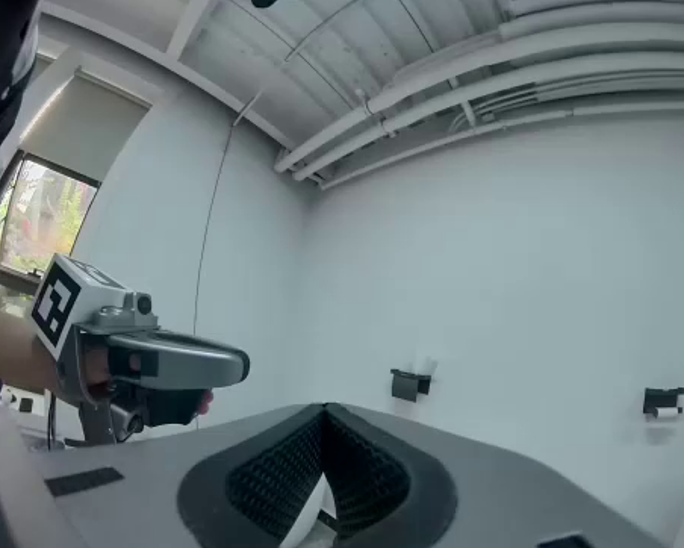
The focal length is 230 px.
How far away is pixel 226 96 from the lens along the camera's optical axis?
51.62 inches

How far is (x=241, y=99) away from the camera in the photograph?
4.677 feet

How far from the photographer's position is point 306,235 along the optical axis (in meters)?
2.101

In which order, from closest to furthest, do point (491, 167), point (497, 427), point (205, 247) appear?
point (497, 427) → point (491, 167) → point (205, 247)

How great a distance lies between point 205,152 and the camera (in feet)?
4.639

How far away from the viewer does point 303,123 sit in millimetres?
1788

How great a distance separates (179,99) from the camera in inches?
49.23

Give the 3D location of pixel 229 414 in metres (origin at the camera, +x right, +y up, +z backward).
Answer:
(-0.758, -0.946, -1.276)

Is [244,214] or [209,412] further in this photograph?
[244,214]

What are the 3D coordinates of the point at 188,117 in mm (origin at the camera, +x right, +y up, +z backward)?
(-1107, 1188, -1312)

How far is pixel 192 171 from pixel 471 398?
6.872 feet

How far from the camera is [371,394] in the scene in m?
1.161

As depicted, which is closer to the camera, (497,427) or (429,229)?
(497,427)

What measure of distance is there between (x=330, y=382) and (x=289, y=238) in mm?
1215

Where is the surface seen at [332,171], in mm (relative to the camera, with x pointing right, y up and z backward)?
(-87, 989, -2125)

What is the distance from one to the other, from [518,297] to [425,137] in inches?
52.45

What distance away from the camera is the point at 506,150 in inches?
46.03

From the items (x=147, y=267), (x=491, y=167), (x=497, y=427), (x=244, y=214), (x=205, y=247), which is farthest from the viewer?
(x=244, y=214)

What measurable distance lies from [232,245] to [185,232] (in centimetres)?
33.9

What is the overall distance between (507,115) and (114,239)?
2446 mm

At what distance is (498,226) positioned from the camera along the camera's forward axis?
3.530 ft

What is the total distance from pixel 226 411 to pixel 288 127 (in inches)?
89.66

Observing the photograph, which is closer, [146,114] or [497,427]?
[497,427]
